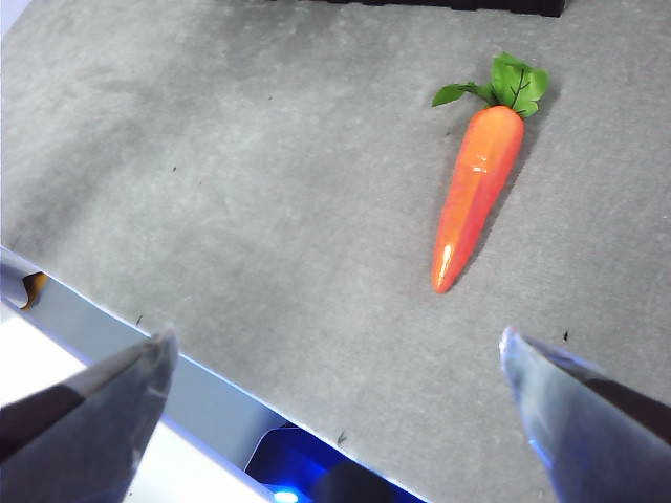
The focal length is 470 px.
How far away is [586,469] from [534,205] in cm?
26.9

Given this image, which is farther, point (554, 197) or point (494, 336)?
point (554, 197)

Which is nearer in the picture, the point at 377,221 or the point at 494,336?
the point at 494,336

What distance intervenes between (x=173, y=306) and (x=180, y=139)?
0.609 feet

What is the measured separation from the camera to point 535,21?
0.400m

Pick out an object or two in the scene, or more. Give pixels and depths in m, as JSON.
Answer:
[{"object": "carrot", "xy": [477, 193], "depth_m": 0.328}]

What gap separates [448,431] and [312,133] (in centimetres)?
27.9

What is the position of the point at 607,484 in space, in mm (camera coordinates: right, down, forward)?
(51, 46, 92)

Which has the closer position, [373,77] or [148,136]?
[373,77]

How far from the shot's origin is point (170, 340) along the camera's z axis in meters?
0.125

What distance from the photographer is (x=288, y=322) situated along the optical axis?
14.76 inches

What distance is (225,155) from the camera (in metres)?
0.468

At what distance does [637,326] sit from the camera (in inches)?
11.39

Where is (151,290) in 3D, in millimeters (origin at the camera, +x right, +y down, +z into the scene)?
(-177, 38, 436)

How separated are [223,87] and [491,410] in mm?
410

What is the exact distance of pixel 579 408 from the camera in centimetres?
9.9

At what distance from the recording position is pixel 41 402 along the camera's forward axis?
8.7cm

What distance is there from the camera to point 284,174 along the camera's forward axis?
432 mm
